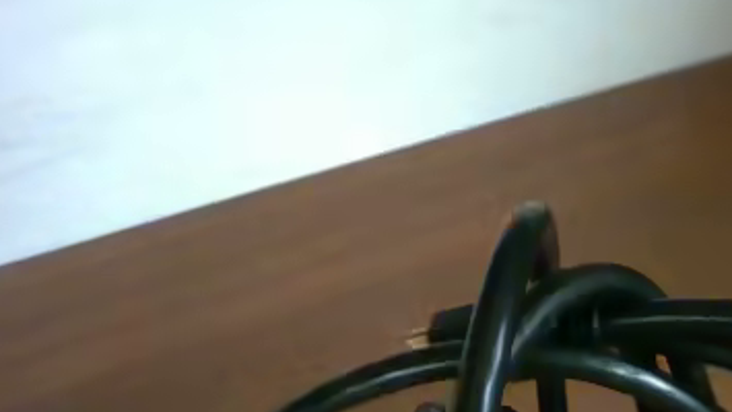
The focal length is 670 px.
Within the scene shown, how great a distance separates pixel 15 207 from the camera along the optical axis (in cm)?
59.9

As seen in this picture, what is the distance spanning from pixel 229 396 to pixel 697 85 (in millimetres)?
582

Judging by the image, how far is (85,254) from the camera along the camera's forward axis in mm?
632

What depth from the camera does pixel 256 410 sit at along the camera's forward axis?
0.498 meters

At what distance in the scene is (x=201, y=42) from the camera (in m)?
0.551

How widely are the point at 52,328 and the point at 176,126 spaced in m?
0.187

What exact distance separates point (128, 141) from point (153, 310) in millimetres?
140

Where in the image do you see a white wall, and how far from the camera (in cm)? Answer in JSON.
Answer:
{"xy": [231, 1], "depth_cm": 53.6}

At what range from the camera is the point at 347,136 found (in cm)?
65.4

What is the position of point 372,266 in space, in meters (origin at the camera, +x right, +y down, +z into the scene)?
(0.008, 0.052, 0.580)

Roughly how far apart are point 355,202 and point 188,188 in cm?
15.0

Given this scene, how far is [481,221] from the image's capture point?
1.975 feet

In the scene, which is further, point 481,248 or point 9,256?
point 9,256

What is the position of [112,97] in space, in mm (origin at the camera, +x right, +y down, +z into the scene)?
(-193, -84, 560)

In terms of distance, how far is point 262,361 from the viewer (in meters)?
0.528

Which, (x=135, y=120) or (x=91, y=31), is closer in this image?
(x=91, y=31)

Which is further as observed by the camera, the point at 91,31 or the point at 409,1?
the point at 409,1

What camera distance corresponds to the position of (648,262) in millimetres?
542

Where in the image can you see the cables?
[512,295]
